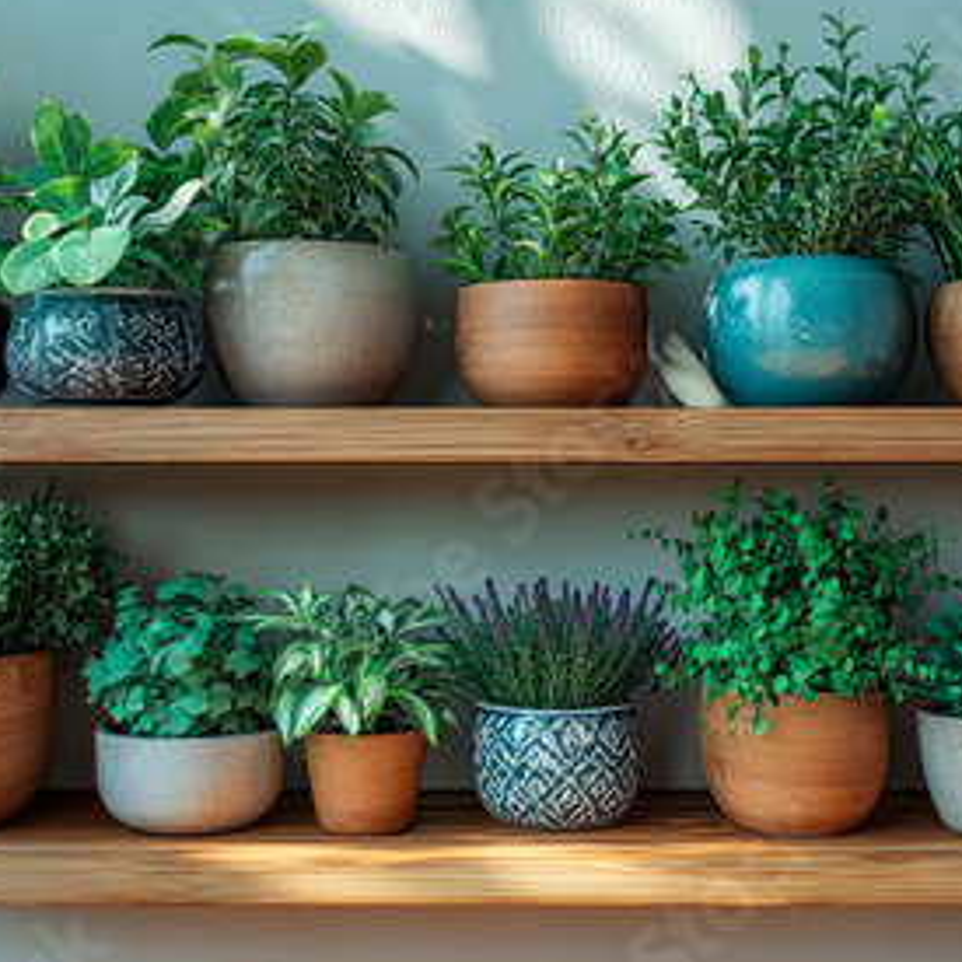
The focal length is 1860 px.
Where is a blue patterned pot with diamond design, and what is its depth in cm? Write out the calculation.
Position in the image: (557, 764)
Endpoints: (477, 764), (638, 767)
Span in the image = √((638 - 477)² + (767 - 764)²) = 161 px
Actual span ≈ 11.9 cm
Distance from the camera = focal length · actual span / span in the image = 1860 · 11.9 / 161 = 137.5 cm
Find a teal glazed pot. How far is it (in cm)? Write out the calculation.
Position in the image: (809, 330)
Endpoints: (701, 334), (918, 327)
Span in the image = √((918 - 701)² + (334 - 327)²) = 217 px
Actual span ≈ 16.0 cm
Distance from the camera = focal length · actual span / span in the image = 1860 · 16.0 / 217 = 137.1 cm
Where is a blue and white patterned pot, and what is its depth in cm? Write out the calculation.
Position in the image: (106, 348)
Endpoints: (8, 348), (204, 348)
Span in the image = 204 - 8 = 196 px
Actual span ≈ 14.3 cm
Distance from the camera = focal length · actual span / span in the image = 1860 · 14.3 / 196 = 135.7 cm
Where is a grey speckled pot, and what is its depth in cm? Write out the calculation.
Position in the image: (187, 781)
Endpoints: (99, 781), (278, 781)
Span in the image = 278 - 99 = 179 px
Actual span ≈ 13.1 cm
Distance from the camera = focal length · actual span / span in the image = 1860 · 13.1 / 179 = 136.1 cm
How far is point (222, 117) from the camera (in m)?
1.352
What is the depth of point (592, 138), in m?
1.461
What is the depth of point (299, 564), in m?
1.520
